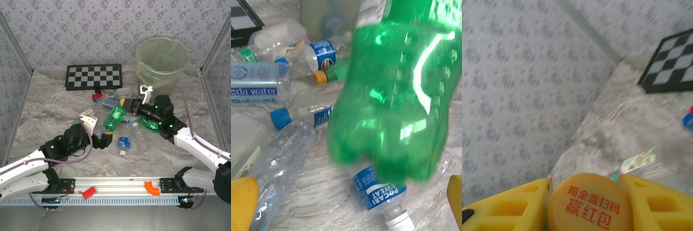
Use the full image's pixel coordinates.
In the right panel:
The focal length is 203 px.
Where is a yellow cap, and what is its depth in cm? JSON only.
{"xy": [591, 205], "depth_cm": 6.8}
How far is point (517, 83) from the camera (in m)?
0.69
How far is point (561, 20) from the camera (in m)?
0.75
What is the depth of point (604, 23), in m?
0.74
